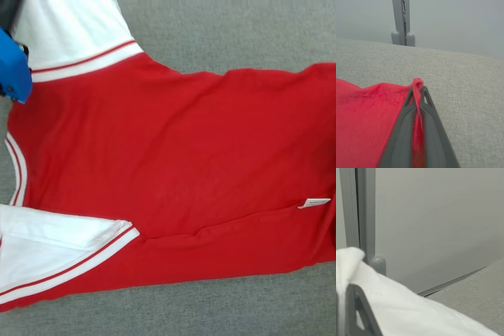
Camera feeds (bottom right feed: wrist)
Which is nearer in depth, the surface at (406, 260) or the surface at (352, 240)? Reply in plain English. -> The surface at (352, 240) is nearer.
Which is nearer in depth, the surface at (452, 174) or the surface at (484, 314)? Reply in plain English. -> The surface at (484, 314) is nearer.
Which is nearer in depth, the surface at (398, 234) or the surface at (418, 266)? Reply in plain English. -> The surface at (398, 234) is nearer.
